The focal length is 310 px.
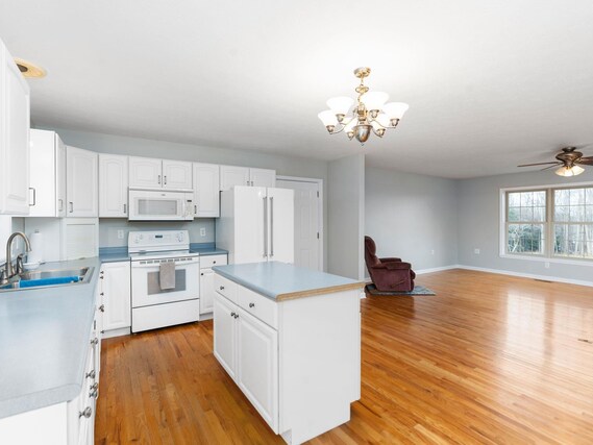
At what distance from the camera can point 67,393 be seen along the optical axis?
850 mm

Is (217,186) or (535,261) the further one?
(535,261)

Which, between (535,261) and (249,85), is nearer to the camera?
(249,85)

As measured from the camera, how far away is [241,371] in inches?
88.7

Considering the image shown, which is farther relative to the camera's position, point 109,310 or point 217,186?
point 217,186

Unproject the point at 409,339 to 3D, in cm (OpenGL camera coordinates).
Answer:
(123, -127, -338)

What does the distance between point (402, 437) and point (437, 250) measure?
6.53 m

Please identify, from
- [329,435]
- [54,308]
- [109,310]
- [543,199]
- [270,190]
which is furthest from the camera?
[543,199]

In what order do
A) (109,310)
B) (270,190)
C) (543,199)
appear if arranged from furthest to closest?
(543,199)
(270,190)
(109,310)

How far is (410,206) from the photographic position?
23.4 ft

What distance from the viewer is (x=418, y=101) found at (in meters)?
2.84

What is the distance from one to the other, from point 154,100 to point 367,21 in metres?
2.05

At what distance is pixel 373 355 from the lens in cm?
299

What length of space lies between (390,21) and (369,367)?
2612 millimetres

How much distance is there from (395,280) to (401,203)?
2216mm

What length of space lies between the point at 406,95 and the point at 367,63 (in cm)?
73

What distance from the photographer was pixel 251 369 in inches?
82.3

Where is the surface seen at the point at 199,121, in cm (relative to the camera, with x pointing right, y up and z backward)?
(-105, 110, -347)

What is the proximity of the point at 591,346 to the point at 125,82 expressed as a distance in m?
5.00

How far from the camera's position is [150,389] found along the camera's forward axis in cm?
249

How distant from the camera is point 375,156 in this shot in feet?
17.5

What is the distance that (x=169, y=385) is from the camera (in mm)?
2542

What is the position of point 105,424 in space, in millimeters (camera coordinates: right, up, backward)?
(-1215, -1291, -2060)
